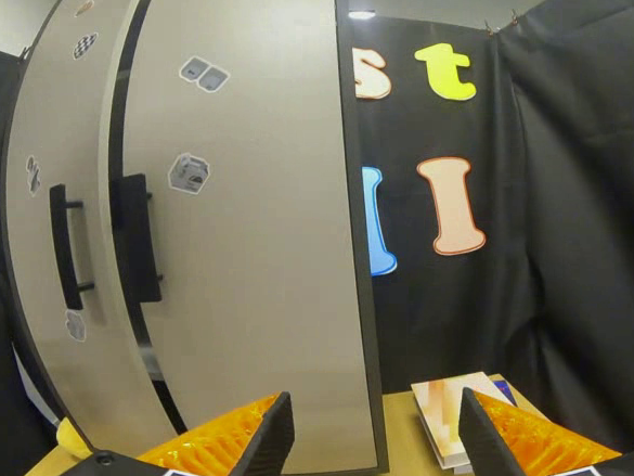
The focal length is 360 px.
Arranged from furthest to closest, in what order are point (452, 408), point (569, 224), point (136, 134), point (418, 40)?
point (418, 40) → point (569, 224) → point (452, 408) → point (136, 134)

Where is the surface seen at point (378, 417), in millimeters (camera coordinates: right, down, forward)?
(74, 258, 395)

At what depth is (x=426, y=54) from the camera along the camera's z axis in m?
1.021

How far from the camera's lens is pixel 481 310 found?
3.431 feet

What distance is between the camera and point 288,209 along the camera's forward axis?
0.368m

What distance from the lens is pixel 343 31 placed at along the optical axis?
14.22 inches

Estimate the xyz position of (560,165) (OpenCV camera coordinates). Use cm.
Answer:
(69.8, -26.6, 85.0)

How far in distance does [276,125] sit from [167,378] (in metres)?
0.344

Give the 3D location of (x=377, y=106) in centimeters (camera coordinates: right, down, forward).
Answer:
(16.9, -44.8, 99.0)

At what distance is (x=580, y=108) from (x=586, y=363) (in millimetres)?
836

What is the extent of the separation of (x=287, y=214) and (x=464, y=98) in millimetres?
982

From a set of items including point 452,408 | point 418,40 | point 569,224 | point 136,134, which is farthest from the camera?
point 418,40

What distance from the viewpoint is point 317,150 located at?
36.8 centimetres

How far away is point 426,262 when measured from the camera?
1.005m

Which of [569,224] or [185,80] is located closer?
[185,80]

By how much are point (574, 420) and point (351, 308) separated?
1016 millimetres

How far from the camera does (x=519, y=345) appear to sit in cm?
104.5

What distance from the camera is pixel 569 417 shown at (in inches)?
31.04

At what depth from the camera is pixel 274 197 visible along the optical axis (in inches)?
14.38

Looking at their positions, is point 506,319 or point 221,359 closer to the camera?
point 221,359

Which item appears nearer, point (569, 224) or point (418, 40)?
point (569, 224)

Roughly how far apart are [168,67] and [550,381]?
132.9 centimetres

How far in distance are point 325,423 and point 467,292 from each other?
796mm
